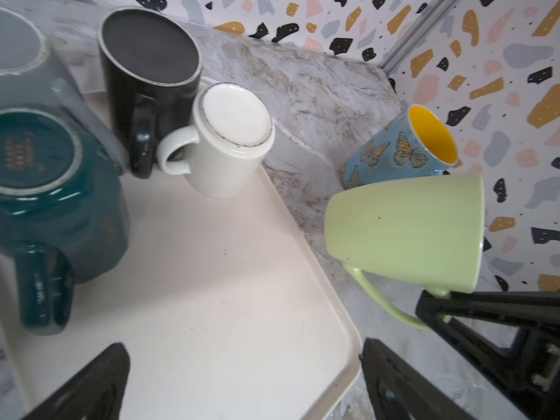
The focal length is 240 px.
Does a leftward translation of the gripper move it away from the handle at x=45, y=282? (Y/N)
N

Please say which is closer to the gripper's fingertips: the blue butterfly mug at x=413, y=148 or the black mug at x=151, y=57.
black mug

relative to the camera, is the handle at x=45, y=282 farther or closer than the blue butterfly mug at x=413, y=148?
closer

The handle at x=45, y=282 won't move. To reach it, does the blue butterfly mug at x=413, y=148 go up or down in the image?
down

